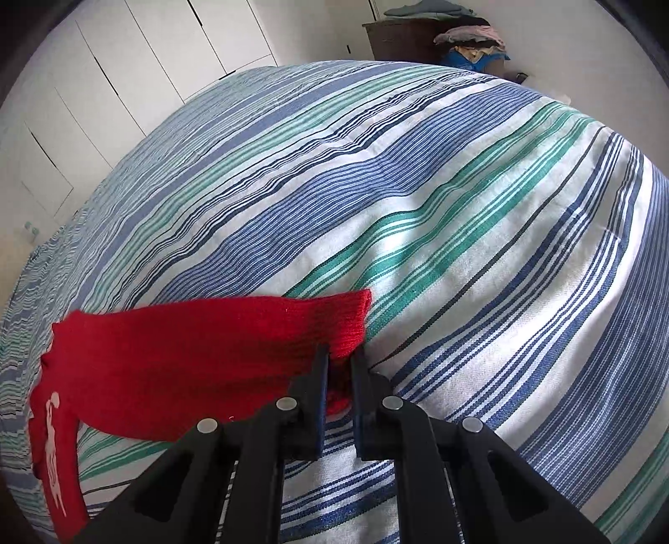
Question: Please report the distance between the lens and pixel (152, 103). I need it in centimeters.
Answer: 110.5 cm

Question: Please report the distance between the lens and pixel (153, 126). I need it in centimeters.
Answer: 122.4 cm

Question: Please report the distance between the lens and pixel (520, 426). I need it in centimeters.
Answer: 8.0 cm

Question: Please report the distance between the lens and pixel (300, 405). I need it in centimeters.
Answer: 7.5 cm

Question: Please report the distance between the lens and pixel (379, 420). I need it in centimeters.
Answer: 7.1 cm

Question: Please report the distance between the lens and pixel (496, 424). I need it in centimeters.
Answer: 8.5 cm

